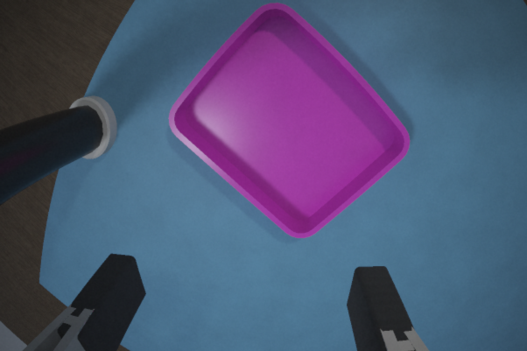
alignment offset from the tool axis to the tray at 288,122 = 1.7 cm to the right, 0.4 cm up
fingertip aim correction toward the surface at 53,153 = 23.2 cm to the left, 0.6 cm up
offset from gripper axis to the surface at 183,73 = 11.1 cm to the left, 6.8 cm up
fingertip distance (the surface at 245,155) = 28.3 cm
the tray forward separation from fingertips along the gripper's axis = 27.6 cm
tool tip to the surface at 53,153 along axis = 16.9 cm
